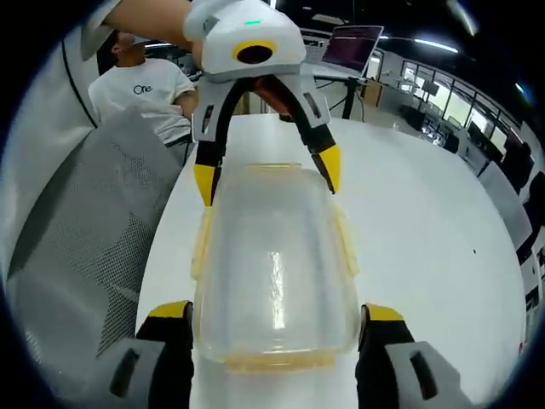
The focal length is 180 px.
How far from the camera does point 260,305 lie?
0.14 metres

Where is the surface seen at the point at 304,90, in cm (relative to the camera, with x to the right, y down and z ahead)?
(2.8, -11.1, 12.8)

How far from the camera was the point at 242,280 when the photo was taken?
0.16 metres

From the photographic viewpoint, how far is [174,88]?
0.58m

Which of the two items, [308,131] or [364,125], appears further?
[364,125]

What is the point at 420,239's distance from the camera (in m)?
0.21

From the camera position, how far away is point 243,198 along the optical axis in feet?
0.68

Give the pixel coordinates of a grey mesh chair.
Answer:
(85, 230)

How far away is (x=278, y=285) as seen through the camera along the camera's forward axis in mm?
154

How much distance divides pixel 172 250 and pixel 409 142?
2.341 ft

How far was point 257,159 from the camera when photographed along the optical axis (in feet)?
1.04

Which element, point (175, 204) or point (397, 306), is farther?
point (175, 204)

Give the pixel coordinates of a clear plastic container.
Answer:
(272,264)

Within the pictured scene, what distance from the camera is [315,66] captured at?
0.49 m

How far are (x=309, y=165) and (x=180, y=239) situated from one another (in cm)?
24.4

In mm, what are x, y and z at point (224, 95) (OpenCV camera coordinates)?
(-43, -107, 128)

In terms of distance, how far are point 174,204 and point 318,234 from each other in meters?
0.21

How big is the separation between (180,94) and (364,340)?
985mm

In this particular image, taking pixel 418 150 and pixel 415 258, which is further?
pixel 418 150

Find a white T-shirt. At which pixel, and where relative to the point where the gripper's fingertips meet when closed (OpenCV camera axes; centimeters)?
(145, 89), offset (-54.0, -57.9, 32.8)

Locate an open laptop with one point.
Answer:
(349, 48)
